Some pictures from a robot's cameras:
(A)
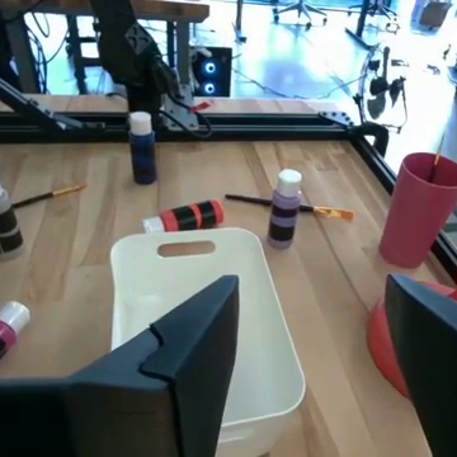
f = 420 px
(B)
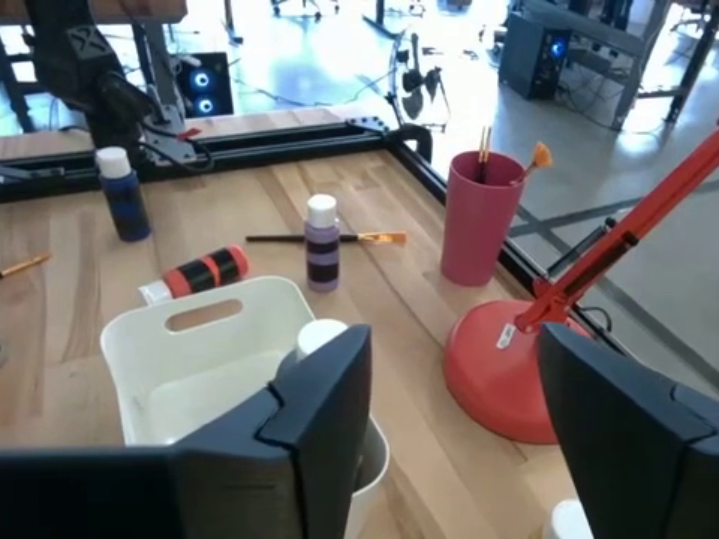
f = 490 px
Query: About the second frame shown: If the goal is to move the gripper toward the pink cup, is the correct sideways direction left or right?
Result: right
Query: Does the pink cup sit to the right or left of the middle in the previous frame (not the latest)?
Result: right
